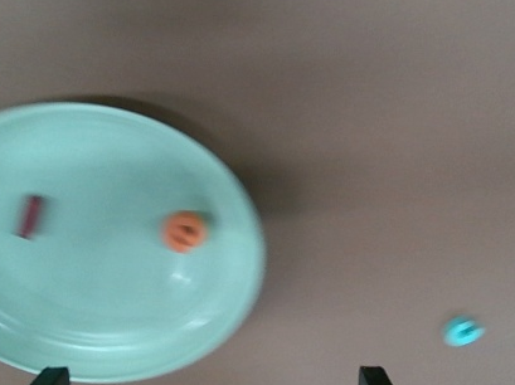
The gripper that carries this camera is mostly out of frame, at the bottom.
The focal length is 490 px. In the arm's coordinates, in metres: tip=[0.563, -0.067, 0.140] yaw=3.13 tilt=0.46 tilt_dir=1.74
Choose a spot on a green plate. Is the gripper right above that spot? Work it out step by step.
Green plate: at (90, 295)
Where the gripper would land: (205, 179)
Offset right in the image ≈ -0.081 m
Offset up in the image ≈ -0.084 m
Image right, in the arm's axes = (cos(yaw), sin(yaw)) = (cos(3.13), sin(3.13)) = (-1.000, 0.012)
Image up, in the arm's axes = (-sin(yaw), cos(yaw)) = (-0.012, -1.000)
Move = offset right × image right + offset up × image up = -0.081 × (-1.000, 0.012) + (-0.084) × (-0.012, -1.000) = (0.082, 0.083) m
New position = tip + move = (0.563, -0.067) + (0.082, 0.083) = (0.645, 0.016) m
Distance to move = √(0.082² + 0.083²) = 0.117 m
Lined up (within 0.02 m)? 0.117 ≥ 0.02, so no
